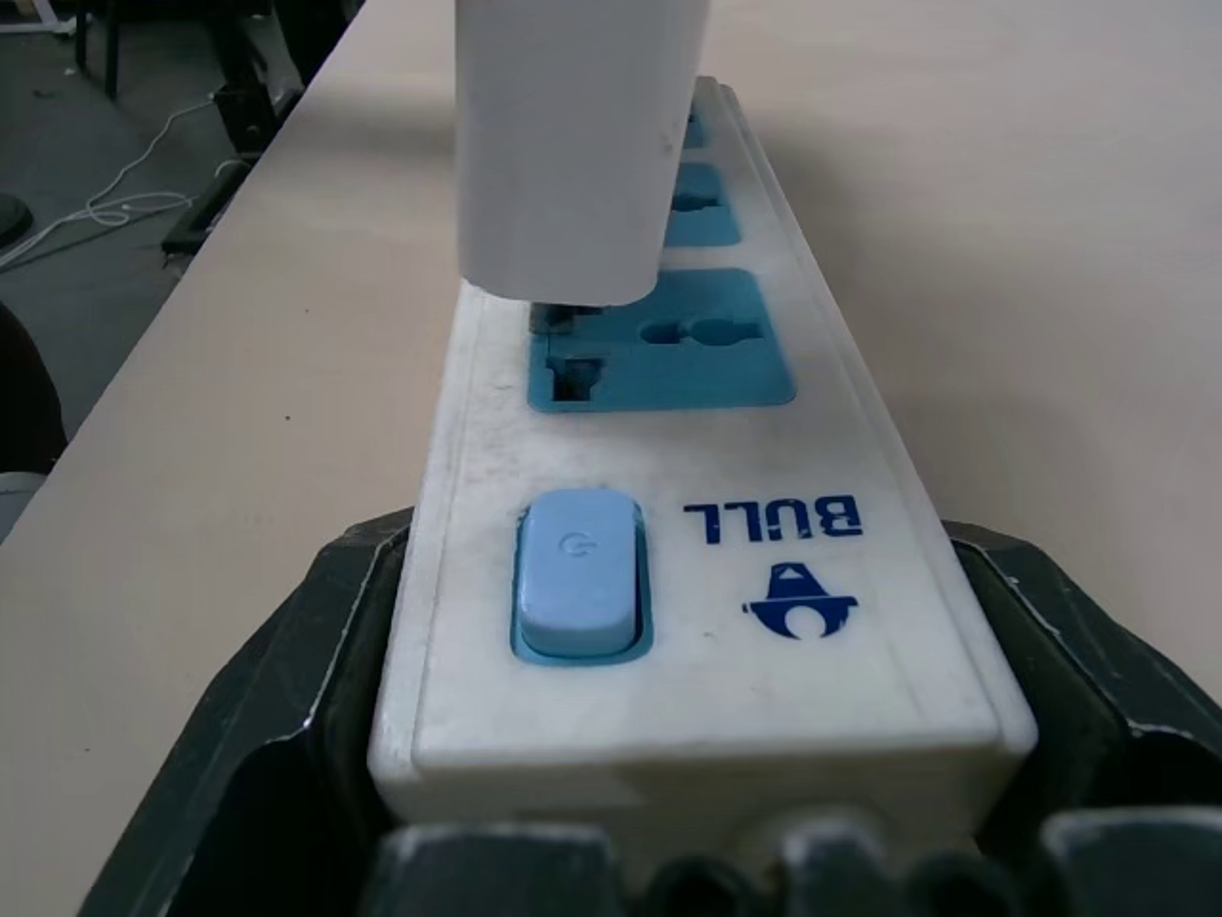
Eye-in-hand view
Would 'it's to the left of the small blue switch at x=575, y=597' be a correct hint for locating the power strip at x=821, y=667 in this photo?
no

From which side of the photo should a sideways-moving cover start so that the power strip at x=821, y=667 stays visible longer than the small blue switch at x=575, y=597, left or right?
left

